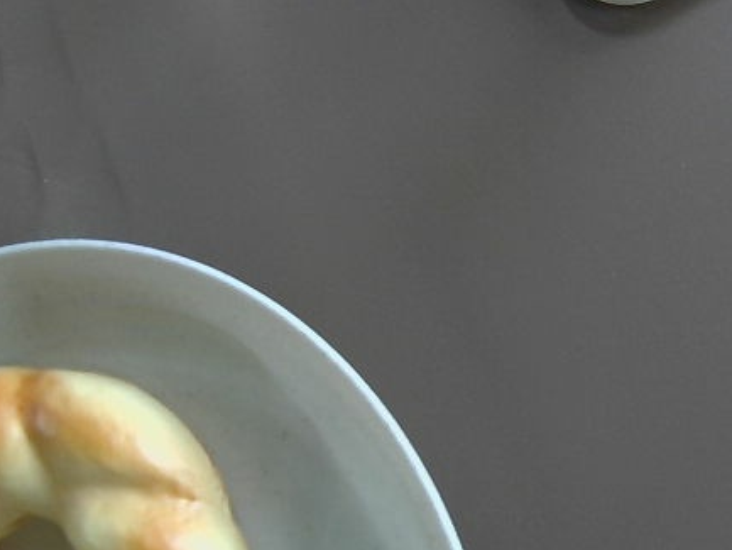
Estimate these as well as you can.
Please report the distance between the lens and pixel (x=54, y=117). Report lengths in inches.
19.9 in

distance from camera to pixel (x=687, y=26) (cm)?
35.4 cm

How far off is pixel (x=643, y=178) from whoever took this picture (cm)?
35.0 cm

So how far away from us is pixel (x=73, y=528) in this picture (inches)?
6.9 in

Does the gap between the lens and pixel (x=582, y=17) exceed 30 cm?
Yes

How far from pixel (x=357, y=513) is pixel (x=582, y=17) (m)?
0.288 m

